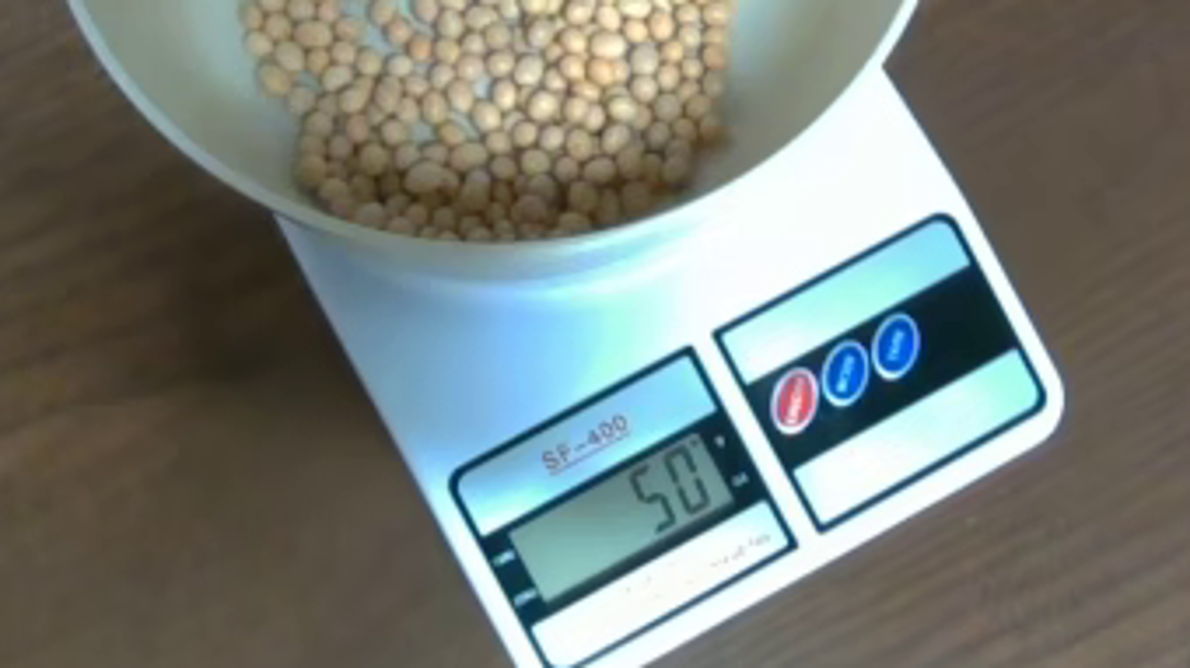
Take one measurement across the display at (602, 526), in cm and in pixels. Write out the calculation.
Physical size ~ 5.0 cm
Edges: (527, 565), (714, 469)
Size in the image = sqrt((714 - 527)**2 + (565 - 469)**2) = 210 px
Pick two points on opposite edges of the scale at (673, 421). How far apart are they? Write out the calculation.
Physical size ~ 15.1 cm
Edges: (414, 471), (955, 184)
Size in the image = sqrt((955 - 414)**2 + (471 - 184)**2) = 612 px
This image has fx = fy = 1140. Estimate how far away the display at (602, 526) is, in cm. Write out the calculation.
Distance = focal length * physical size / size in the image = 1140 * 5.0 / 210 = 27.1 cm
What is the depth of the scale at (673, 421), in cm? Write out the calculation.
Distance = focal length * physical size / size in the image = 1140 * 15.1 / 612 = 28.1 cm
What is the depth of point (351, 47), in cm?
25.9
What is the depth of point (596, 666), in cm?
26.8
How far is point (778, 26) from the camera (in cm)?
25.8
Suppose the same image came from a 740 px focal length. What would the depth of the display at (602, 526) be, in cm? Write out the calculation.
Distance = focal length * physical size / size in the image = 740 * 5.0 / 210 = 17.6 cm
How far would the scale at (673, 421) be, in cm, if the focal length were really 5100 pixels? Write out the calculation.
Distance = focal length * physical size / size in the image = 5100 * 15.1 / 612 = 125.8 cm
